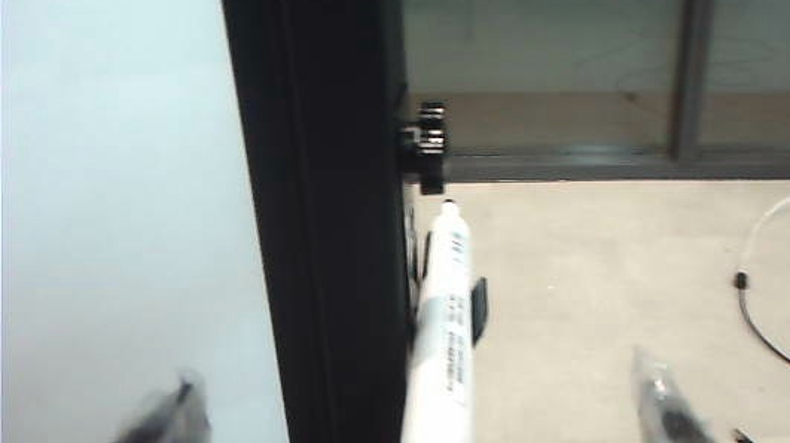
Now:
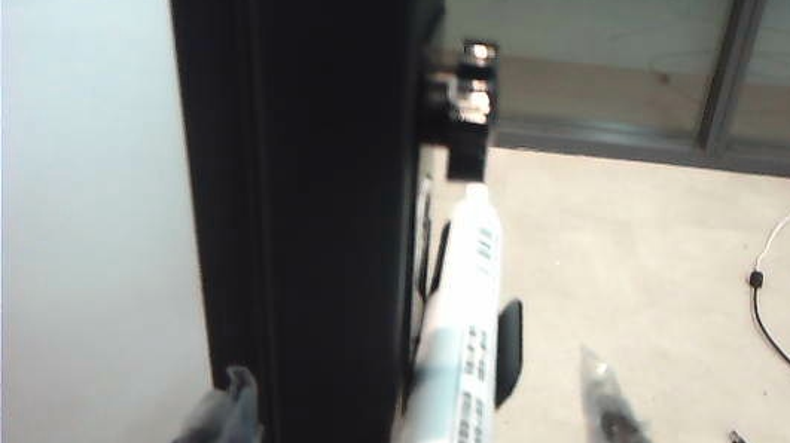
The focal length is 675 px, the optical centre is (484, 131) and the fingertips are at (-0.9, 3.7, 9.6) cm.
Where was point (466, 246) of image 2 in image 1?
[443, 245]
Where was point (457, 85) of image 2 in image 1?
[420, 133]
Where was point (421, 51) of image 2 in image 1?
[394, 114]
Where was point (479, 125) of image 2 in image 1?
[438, 155]
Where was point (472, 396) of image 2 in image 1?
[455, 334]
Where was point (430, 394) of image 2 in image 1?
[427, 335]
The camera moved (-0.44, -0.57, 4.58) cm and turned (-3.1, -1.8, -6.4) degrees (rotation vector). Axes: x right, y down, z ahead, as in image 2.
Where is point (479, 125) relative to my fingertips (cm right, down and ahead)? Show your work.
In image 1: (438, 155)
Lens distortion: small
With the camera's turn undone = (438, 155) rotated by (3.1, 1.8, 6.4) degrees = (459, 114)
Disparity in x = 459 - 479 = -20 px
Pixels from centre = 459 - 484 = -25 px
Depth = (focal length * move right - pixels from centre * move ahead) / disparity = (675 * (-0.44) - (-25) * 4.58) / (-20) = (-297 - (-114.5)) / (-20) = -182.5 / (-20) = 9.1 cm
Right of the camera = (x - centre x) * depth / focal length = (479 - 484) * 9.1 / 675 = -0.1 cm
Down from the camera = (y - centre y) * depth / focal length = (125 - 131) * 9.1 / 675 = -0.1 cm
From the fingertips = (right, down, depth) - fingertips = (-0.1, -0.1, 9.1) - (-0.9, 3.7, 9.6) = (0.8, -3.8, -0.5) cm
If I closed now, would that point be between the fingertips? no
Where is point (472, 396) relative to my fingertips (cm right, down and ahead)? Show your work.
In image 1: (455, 334)
Lens distortion: small
With the camera's turn undone = (455, 334) rotated by (3.1, 1.8, 6.4) degrees = (456, 291)
Disparity in y = 291 - 396 = -105 px
Pixels from centre = 291 - 131 = 160 px
Depth = (focal length * move down - pixels from centre * move ahead) / disparity = (675 * (-0.57) - 160 * 4.58) / (-105) = (-384.75 - 732.8) / (-105) = -1117.55 / (-105) = 10.6 cm
Right of the camera = (x - centre x) * depth / focal length = (472 - 484) * 10.6 / 675 = -0.2 cm
Down from the camera = (y - centre y) * depth / focal length = (396 - 131) * 10.6 / 675 = 4.2 cm
From the fingertips = (right, down, depth) - fingertips = (-0.2, 4.2, 10.6) - (-0.9, 3.7, 9.6) = (0.7, 0.5, 1.0) cm
If I closed now, would that point be between the fingertips? maybe
